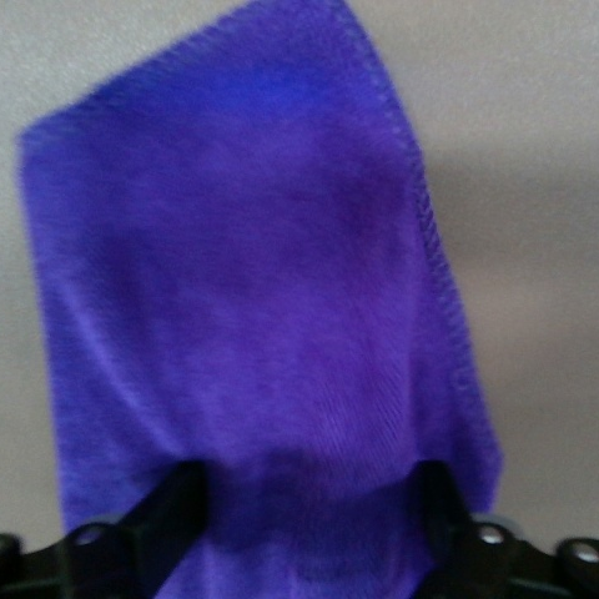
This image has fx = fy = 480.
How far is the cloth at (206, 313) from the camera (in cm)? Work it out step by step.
True span ≈ 11.1 cm
Edges: (47, 334), (453, 283)
Span in pixels = √((453 - 47)² + (334 - 283)²) = 409 px
Depth = focal length · true span / span in pixels = 480 · 11.1 / 409 = 13.0 cm
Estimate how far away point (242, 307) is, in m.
0.127
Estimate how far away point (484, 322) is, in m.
0.134
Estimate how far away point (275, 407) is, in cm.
13.1
